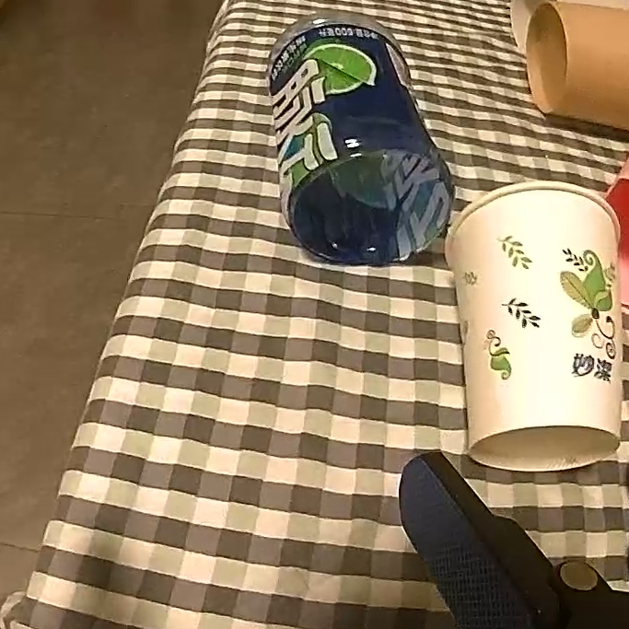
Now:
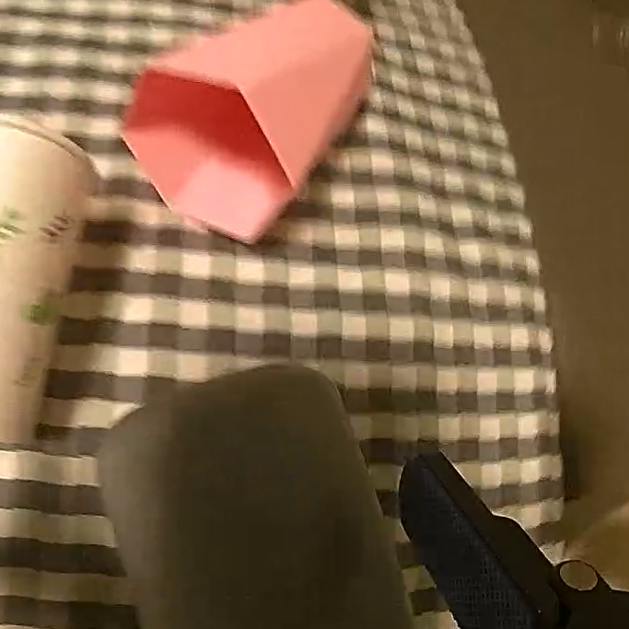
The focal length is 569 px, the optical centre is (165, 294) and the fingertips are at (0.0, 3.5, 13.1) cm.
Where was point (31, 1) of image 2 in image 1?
[451, 127]
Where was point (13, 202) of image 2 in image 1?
[607, 256]
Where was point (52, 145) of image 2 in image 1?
[612, 222]
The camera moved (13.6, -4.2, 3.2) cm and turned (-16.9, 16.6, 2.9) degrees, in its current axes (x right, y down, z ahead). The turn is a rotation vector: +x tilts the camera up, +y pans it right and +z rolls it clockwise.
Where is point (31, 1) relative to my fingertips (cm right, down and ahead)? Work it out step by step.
In image 1: (451, 127)
Lens distortion: too large to triangulate
Depth by eye ≈ 24.0 cm
Right of the camera ≈ -6.4 cm
Down from the camera ≈ -14.0 cm
Offset = (right, down, depth) − fingertips = (-6.4, -14.0, 24.0) − (0.0, 3.5, 13.1) = (-6.4, -17.5, 10.9) cm
Between the fingers? no
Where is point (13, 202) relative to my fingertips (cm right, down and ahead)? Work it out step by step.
In image 1: (607, 256)
Lens distortion: too large to triangulate
Depth by eye ≈ 13.6 cm
Right of the camera ≈ -3.8 cm
Down from the camera ≈ -2.3 cm
Offset = (right, down, depth) − fingertips = (-3.8, -2.3, 13.6) − (0.0, 3.5, 13.1) = (-3.8, -5.8, 0.5) cm
Between the fingers? no
